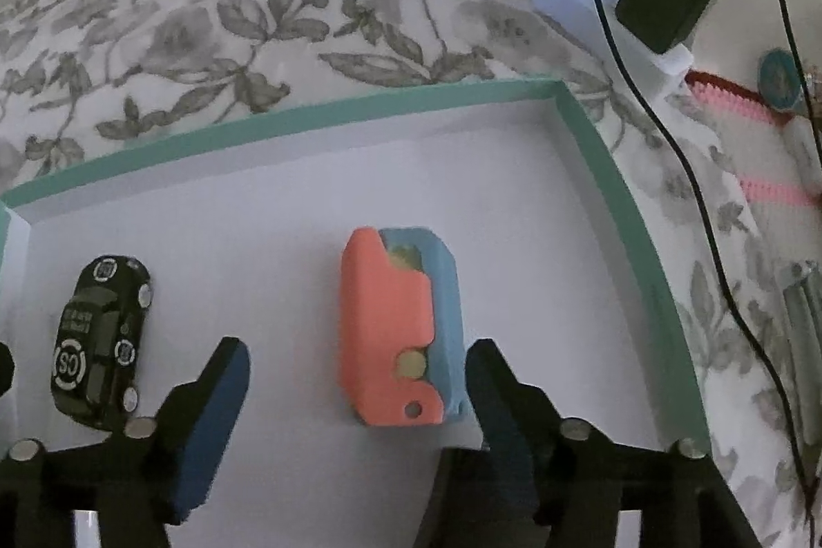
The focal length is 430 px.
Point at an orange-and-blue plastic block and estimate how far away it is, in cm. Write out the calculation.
Location: (396, 326)
Edge pixels: (338, 329), (462, 323)
Apparent size = √((462 - 338)² + (329 - 323)²) = 124 px
Real size ≈ 4.3 cm
Depth = focal length · real size / apparent size = 430 · 4.3 / 124 = 14.9 cm
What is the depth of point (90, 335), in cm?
13.3
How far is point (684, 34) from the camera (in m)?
0.178
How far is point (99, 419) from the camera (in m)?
0.127
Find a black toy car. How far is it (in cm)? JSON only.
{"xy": [99, 340], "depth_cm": 13.5}
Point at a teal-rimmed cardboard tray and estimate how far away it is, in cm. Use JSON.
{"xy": [601, 155], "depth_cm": 16.0}
